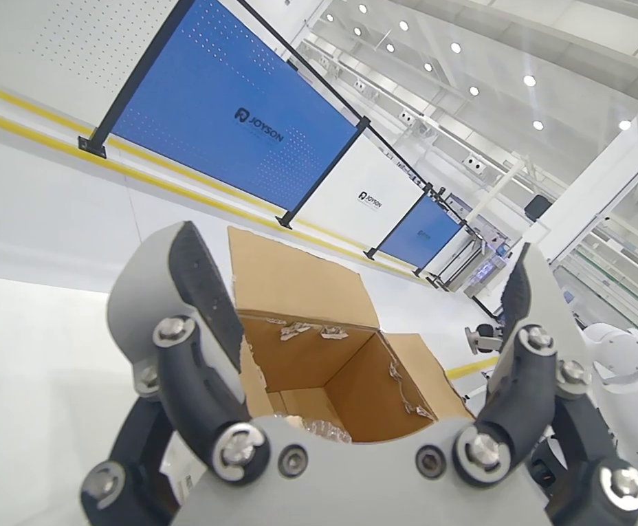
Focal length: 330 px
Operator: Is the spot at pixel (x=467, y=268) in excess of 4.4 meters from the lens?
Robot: Yes.
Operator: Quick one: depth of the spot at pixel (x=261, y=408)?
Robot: ~0.31 meters.
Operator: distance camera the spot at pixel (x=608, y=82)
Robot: ~5.88 meters.
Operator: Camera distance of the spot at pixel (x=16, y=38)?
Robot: ~1.45 meters.
